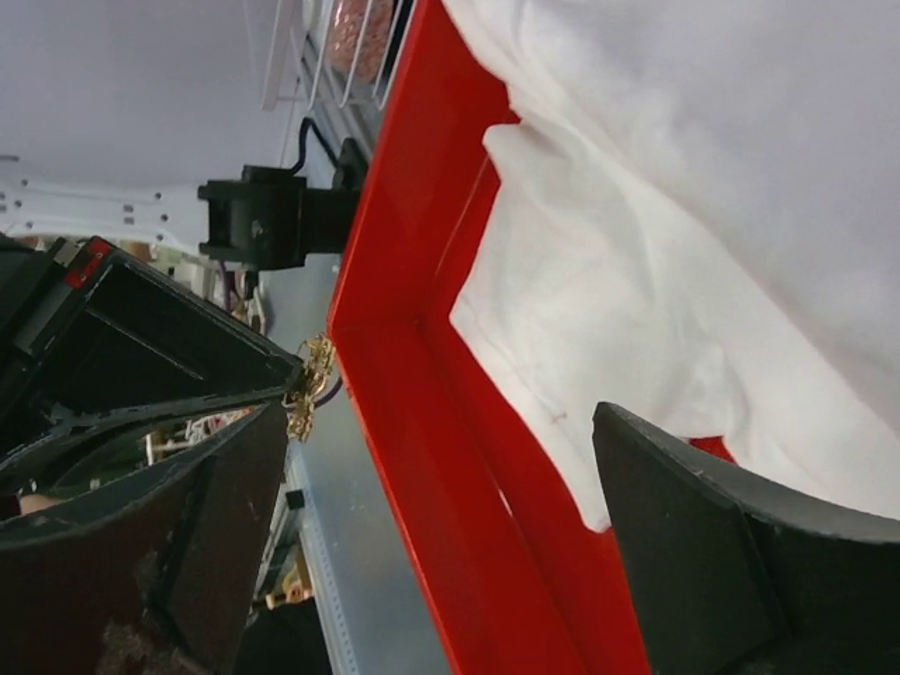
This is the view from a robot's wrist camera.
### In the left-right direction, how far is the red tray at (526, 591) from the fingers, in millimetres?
For the red tray: 51 mm right.

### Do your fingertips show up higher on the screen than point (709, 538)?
Yes.

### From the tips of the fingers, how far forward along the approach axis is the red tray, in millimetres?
Around 21 mm forward.

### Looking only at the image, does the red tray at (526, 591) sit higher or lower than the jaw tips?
In the image, the red tray at (526, 591) appears lower than the jaw tips.

